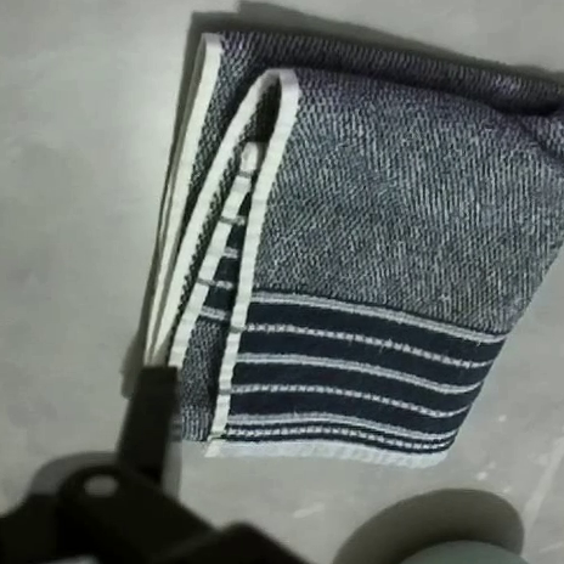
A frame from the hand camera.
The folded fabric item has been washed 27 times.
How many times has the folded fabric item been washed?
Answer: 27 times
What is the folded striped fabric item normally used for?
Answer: It is normally used for drying things.
10 cm wide hole, the towel @ (x=406, y=210) pass or not
Return a boolean.
Answer: false
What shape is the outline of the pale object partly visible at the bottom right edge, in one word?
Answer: Round
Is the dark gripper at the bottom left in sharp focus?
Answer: No, the gripper looks blurry.
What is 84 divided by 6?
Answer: 14
